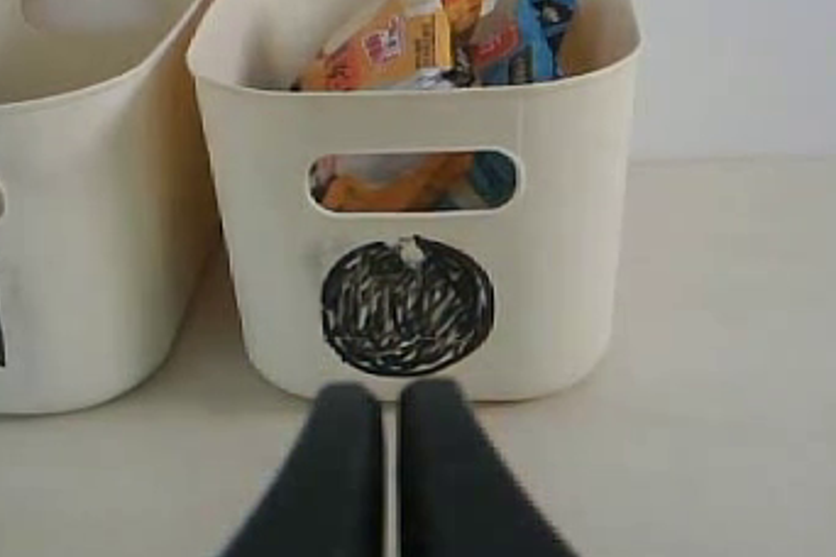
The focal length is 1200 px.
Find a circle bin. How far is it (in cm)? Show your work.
Pixel: (502, 289)
Edge pixels: (213, 162), (627, 162)
Apparent size = 627 - 213 = 414 px
Real size ≈ 15.8 cm
Distance from the camera = focal length · real size / apparent size = 1200 · 15.8 / 414 = 45.8 cm
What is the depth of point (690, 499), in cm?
43.2
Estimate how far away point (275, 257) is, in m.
0.47
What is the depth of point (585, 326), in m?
0.48
